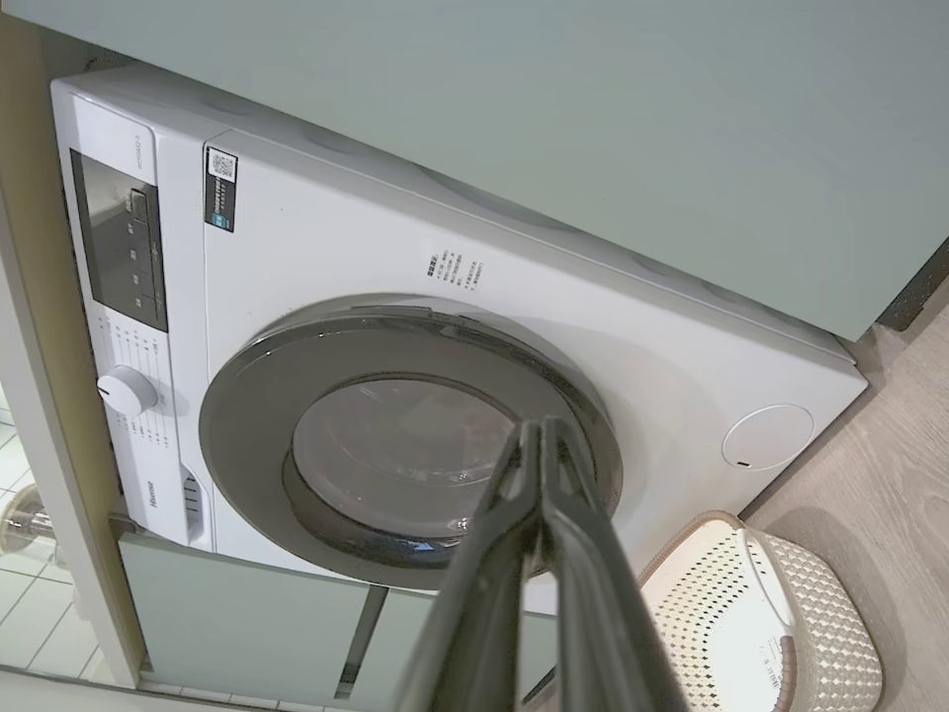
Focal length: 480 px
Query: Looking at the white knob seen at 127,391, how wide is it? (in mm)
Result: ~56 mm
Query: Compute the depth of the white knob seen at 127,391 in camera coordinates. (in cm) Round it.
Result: ~52 cm
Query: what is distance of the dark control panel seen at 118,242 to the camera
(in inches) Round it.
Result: ~17 in
